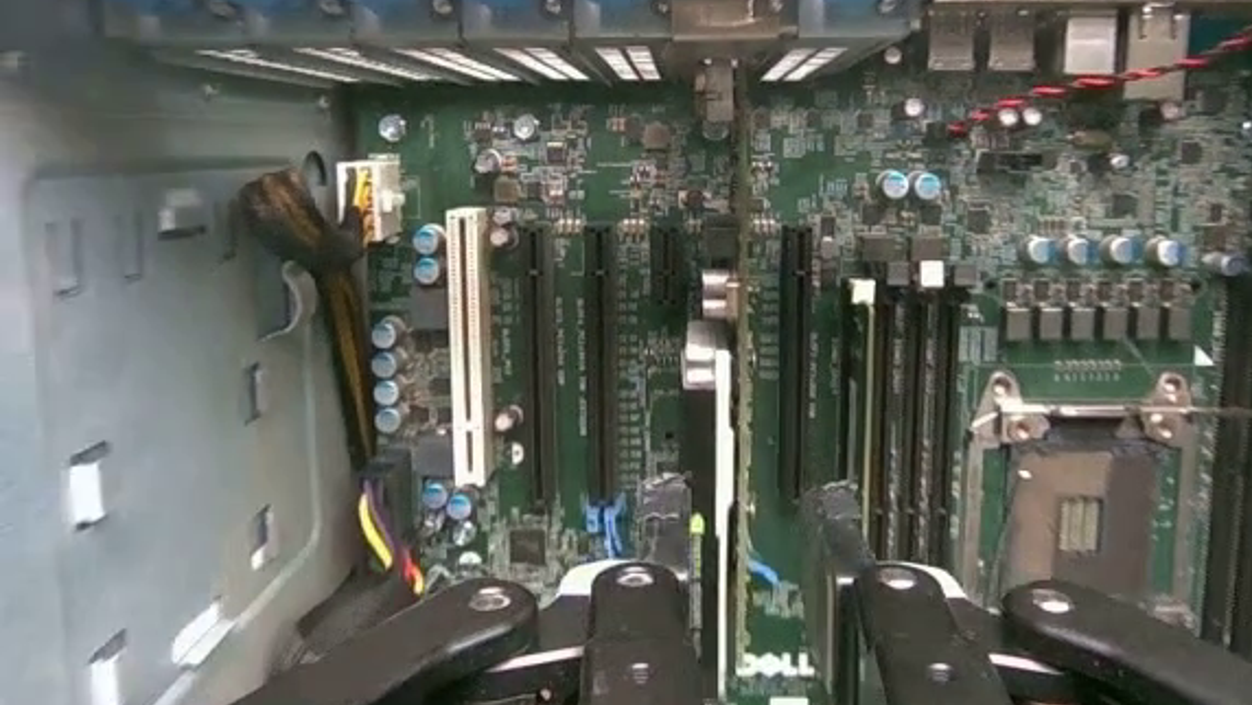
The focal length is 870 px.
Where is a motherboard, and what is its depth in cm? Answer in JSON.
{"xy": [966, 285], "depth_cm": 25.5}
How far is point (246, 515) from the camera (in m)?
0.215
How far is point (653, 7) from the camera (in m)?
0.157
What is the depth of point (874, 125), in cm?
26.9
